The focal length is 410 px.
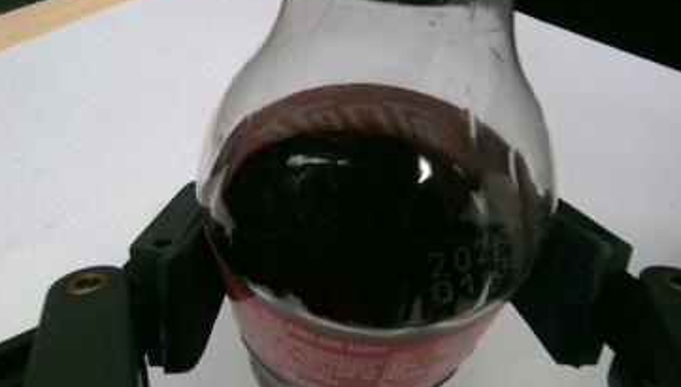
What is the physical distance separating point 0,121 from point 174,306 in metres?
0.27

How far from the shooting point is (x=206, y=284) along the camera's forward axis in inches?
3.32

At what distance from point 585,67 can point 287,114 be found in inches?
14.71

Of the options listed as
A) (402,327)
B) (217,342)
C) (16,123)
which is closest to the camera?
(402,327)

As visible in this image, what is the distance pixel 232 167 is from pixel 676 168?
326 millimetres

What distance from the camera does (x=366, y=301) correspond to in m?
0.07

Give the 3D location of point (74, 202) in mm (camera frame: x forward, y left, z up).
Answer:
(224, 150, -5)

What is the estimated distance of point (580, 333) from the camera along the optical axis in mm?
80

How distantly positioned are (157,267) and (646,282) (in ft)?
0.28

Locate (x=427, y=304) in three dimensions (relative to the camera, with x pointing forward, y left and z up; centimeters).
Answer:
(6.6, -1.4, -1.8)

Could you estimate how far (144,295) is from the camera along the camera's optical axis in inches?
2.87

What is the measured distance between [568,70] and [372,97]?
0.35m

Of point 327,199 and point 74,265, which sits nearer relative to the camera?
point 327,199

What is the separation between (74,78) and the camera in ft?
0.95

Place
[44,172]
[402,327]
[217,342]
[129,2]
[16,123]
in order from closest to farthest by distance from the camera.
[402,327]
[217,342]
[44,172]
[16,123]
[129,2]

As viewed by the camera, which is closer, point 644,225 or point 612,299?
point 612,299

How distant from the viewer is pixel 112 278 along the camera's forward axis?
0.231ft

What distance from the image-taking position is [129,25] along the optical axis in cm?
33.7

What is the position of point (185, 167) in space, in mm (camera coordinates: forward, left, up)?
(248, 95, 16)

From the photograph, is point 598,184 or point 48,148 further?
point 598,184

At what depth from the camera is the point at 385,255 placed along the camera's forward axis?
0.07 m

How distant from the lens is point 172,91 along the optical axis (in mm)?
290
